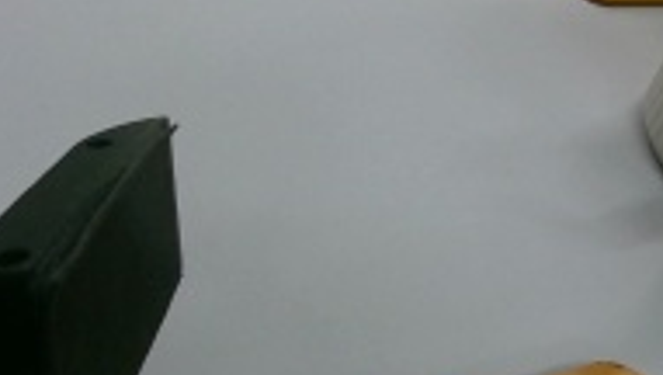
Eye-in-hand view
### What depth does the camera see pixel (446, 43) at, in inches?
10.9

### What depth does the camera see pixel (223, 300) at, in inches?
7.3

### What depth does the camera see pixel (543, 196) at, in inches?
9.1

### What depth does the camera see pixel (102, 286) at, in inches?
3.1

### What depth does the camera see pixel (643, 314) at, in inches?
8.2

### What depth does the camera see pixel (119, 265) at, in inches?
3.3

